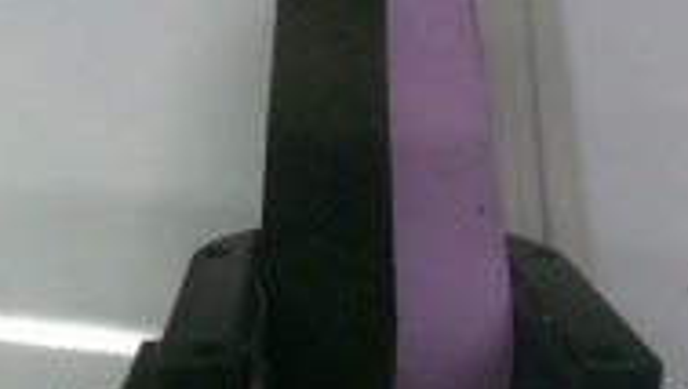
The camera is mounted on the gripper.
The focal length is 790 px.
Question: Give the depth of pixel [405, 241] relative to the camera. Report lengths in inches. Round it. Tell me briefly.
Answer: The camera sees pixel [405, 241] at a depth of 3 inches.

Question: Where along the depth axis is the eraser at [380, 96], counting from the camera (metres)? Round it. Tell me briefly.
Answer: The estimated depth of the eraser at [380, 96] from the camera is 0.09 metres.

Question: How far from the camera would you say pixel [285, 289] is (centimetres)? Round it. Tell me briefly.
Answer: From the viewpoint of this photo, pixel [285, 289] is 8 centimetres away.

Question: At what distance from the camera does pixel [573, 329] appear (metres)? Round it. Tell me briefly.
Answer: The depth of pixel [573, 329] is 0.08 metres.

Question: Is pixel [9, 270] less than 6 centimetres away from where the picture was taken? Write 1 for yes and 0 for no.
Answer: 0

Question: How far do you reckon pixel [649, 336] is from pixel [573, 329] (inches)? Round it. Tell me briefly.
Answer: Going straight from pixel [649, 336] to pixel [573, 329] covers 3 inches.

